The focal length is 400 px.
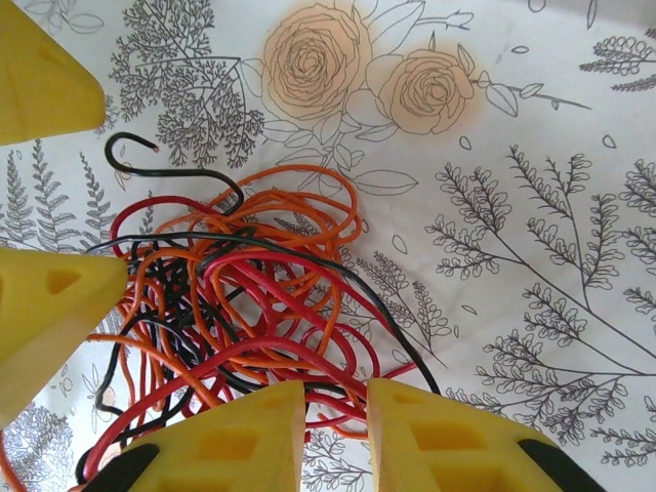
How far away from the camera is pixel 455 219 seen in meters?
0.12

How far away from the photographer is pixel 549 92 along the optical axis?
11.3cm

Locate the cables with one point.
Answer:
[236, 297]

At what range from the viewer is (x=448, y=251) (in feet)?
0.41

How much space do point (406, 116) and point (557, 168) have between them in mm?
47

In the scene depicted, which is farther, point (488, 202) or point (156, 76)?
point (156, 76)

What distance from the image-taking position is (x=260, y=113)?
0.474 ft

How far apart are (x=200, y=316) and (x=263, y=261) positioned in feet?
0.09

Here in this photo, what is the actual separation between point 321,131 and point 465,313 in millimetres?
76

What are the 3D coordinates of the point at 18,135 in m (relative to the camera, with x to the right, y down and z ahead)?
(-0.084, -0.030, 0.107)

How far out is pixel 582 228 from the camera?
0.11 meters

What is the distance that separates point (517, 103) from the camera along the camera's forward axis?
4.57 inches

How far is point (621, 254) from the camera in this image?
0.357ft

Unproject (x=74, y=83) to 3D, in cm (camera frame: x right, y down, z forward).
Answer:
(-6.6, -4.1, 10.1)

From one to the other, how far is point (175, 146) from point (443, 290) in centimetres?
11.5

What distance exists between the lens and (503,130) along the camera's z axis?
0.12 m

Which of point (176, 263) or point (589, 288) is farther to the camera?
point (176, 263)

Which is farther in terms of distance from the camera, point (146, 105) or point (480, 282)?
point (146, 105)
